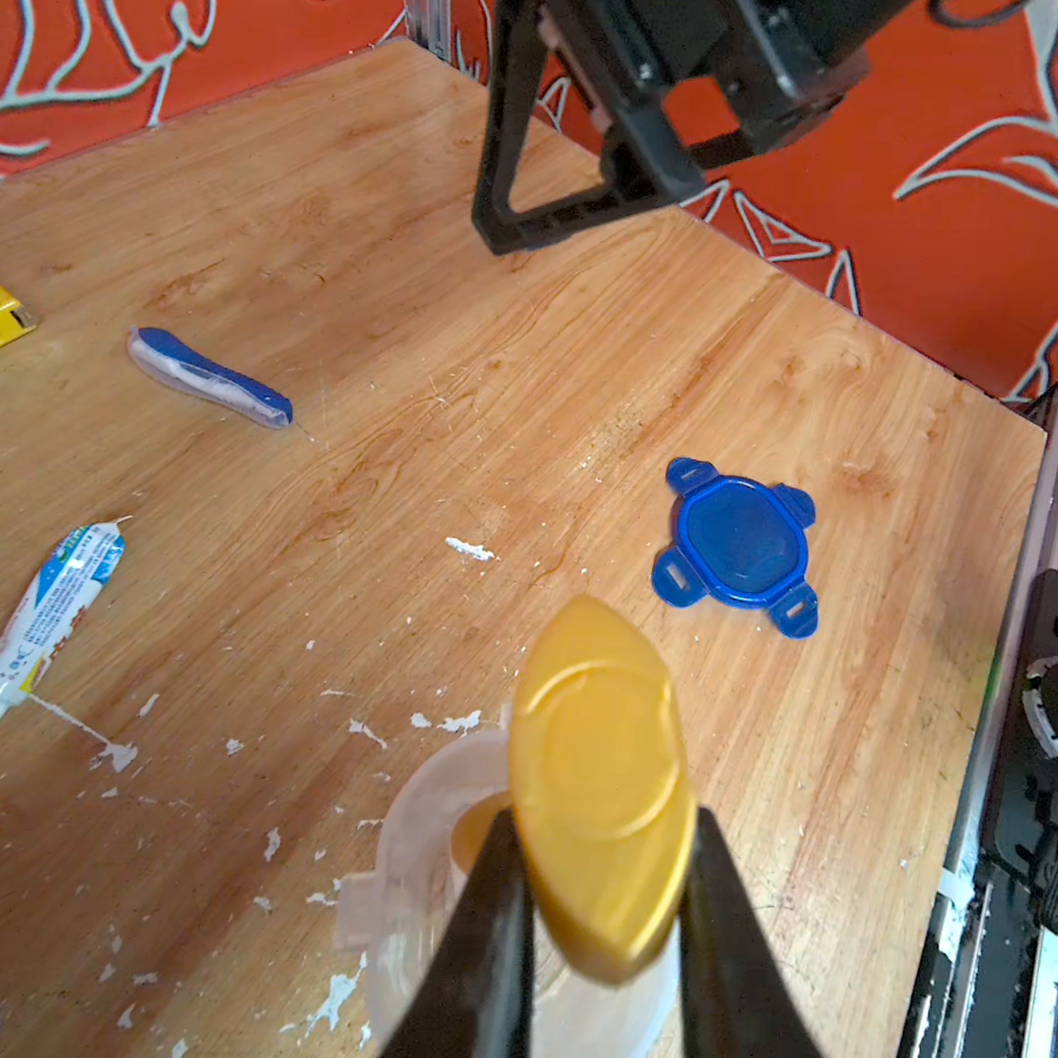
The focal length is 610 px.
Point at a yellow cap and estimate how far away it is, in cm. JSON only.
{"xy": [604, 798], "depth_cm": 8.5}
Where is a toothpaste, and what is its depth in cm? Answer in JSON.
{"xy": [71, 578], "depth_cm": 33.6}
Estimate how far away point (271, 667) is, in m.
0.350
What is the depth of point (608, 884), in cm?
7.9
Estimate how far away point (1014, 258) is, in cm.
52.5
